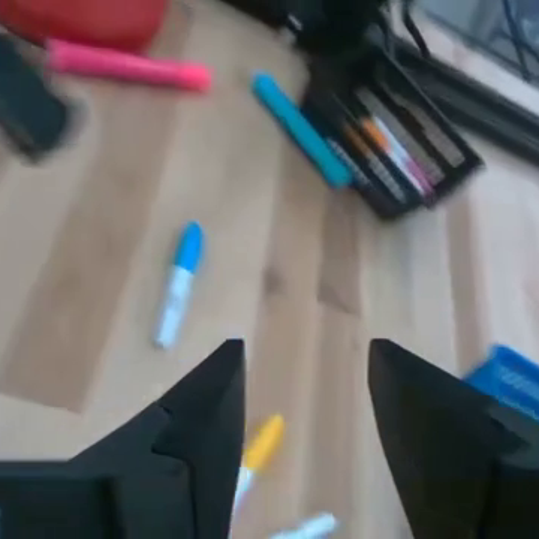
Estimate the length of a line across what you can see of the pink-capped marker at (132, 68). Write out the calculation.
Actual span: about 11.9 cm
Edges: (47, 54), (210, 82)
Span in pixels = sqrt((210 - 47)^2 + (82 - 54)^2) = 165 px
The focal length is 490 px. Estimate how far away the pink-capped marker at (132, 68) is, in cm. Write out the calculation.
Distance from the camera = focal length * actual span / span in pixels = 490 * 11.9 / 165 = 35.3 cm
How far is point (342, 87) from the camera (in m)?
0.45
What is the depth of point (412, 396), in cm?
8.1
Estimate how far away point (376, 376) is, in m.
0.10
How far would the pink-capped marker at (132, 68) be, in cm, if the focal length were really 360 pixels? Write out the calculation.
Distance from the camera = focal length * actual span / span in pixels = 360 * 11.9 / 165 = 26.0 cm
